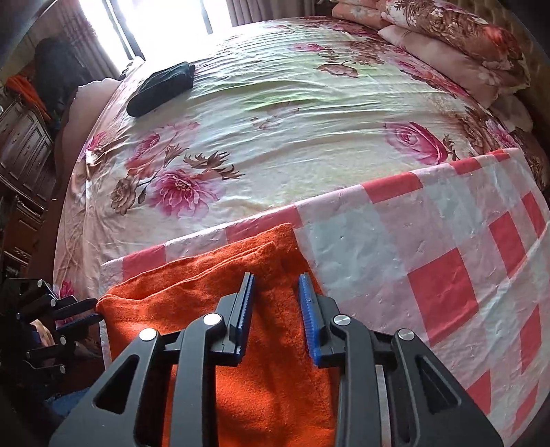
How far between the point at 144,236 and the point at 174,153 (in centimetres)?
18.9

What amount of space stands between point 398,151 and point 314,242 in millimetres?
305

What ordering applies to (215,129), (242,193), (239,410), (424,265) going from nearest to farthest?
(239,410), (424,265), (242,193), (215,129)

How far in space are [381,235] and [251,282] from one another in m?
0.096

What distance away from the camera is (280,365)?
10.4cm

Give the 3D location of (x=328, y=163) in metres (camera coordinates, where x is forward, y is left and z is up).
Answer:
(0.332, -0.084, 0.107)

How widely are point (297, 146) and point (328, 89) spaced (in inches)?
8.73

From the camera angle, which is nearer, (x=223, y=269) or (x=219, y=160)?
(x=223, y=269)

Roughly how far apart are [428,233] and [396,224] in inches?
1.14

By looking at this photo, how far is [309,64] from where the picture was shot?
19.81 inches

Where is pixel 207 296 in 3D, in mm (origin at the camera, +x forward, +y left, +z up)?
(128, 44, -43)

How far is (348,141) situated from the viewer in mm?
345

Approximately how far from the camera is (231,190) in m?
0.336

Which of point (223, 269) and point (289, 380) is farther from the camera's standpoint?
point (223, 269)

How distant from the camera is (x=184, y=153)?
0.390m

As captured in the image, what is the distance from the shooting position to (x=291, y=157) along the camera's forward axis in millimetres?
346

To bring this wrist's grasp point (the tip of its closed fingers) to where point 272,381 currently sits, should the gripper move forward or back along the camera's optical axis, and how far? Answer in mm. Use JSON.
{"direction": "back", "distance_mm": 28}

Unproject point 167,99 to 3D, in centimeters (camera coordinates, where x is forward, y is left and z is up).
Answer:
(52.0, 34.5, 41.2)

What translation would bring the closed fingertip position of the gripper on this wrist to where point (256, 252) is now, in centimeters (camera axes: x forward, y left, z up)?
(0.6, 1.4, 2.2)

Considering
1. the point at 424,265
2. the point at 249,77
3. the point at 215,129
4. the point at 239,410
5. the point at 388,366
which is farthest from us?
the point at 249,77

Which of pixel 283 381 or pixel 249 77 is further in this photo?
pixel 249 77

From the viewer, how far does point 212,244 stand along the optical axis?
0.515 ft

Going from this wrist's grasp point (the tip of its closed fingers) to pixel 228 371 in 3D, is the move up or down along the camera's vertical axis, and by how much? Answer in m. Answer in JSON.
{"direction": "down", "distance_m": 0.050}

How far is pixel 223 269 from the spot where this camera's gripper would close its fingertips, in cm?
3.7

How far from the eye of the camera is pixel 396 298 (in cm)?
11.9

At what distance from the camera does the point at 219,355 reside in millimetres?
64

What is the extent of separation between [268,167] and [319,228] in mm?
225
